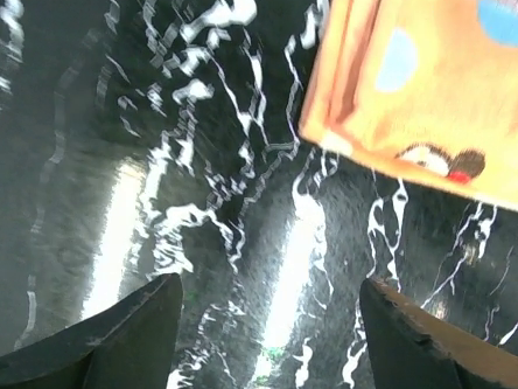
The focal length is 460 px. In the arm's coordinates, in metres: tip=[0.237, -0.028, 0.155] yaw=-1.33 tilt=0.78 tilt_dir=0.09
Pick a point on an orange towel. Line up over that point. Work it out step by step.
Orange towel: pixel (457, 88)
Going straight down, the gripper lands at: (240, 236)
Error right in the picture ≈ 0.131 m
Error up in the picture ≈ 0.094 m
Picture right, in the arm's axes = (cos(yaw), sin(yaw)) = (cos(-1.33), sin(-1.33)) = (0.238, -0.971)
Picture up, in the arm's axes = (-sin(yaw), cos(yaw)) = (0.971, 0.238)
Move = error right × picture right + error up × picture up = 0.131 × (0.238, -0.971) + 0.094 × (0.971, 0.238) = (0.122, -0.105) m
Target = tip + move = (0.237, -0.028) + (0.122, -0.105) = (0.359, -0.133) m
Length of the move = √(0.122² + (-0.105)²) = 0.161 m
Lined up to begin with (within 0.02 m)? 0.161 ≥ 0.02, so no
